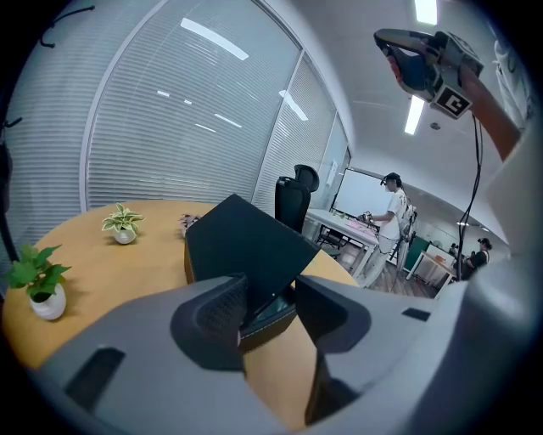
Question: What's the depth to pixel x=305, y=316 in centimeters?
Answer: 7.9 cm.

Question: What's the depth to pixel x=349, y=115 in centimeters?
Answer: 186.3 cm.

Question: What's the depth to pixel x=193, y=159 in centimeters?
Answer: 60.9 cm.

